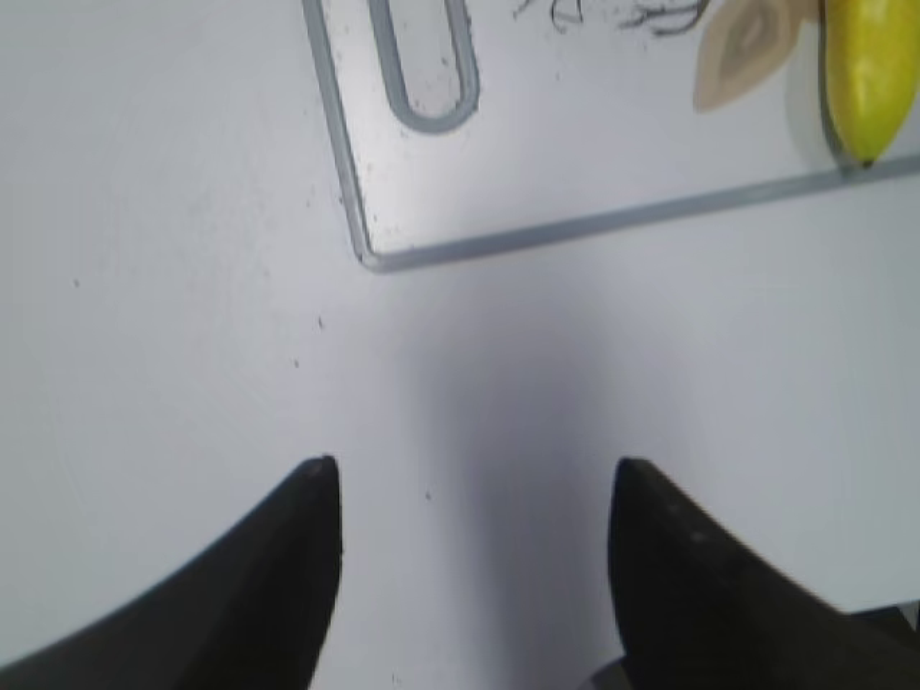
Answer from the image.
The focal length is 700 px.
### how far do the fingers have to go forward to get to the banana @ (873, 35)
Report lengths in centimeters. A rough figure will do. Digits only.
19

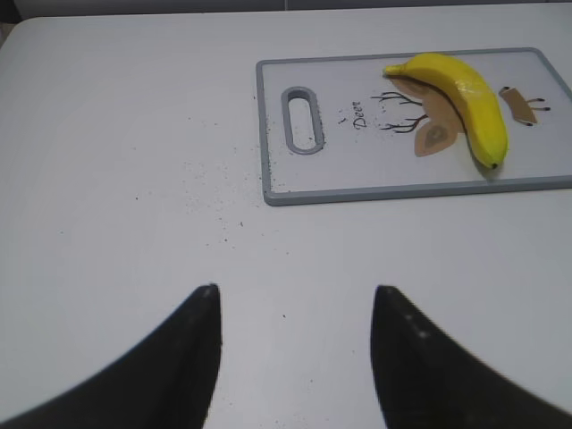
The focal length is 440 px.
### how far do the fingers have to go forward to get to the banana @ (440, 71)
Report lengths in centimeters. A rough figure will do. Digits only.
41

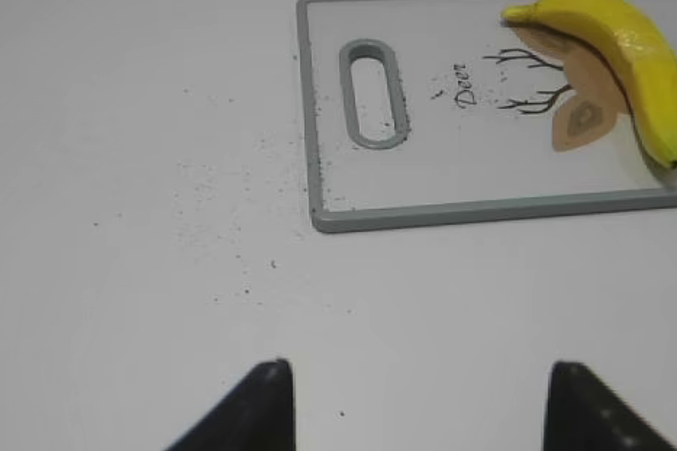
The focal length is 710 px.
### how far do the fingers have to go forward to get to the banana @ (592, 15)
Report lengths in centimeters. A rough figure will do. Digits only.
41

